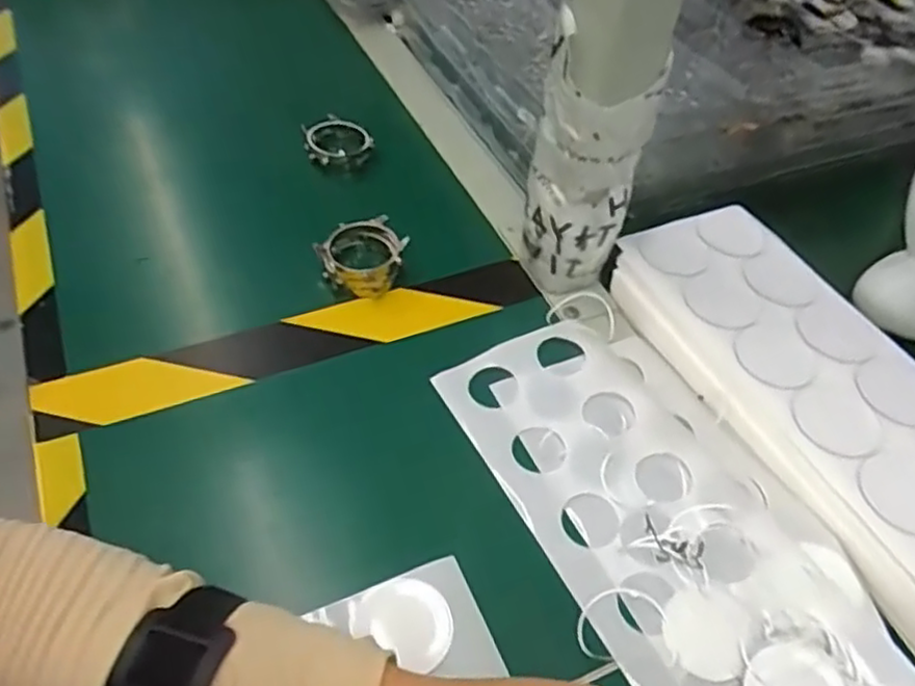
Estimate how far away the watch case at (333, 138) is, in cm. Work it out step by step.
Opposite edges: (304, 140), (374, 140)
True size ≈ 5.3 cm
Apparent size = 374 - 304 = 70 px
Focal length ≈ 720 px
Depth = focal length · true size / apparent size = 720 · 5.3 / 70 = 54.5 cm
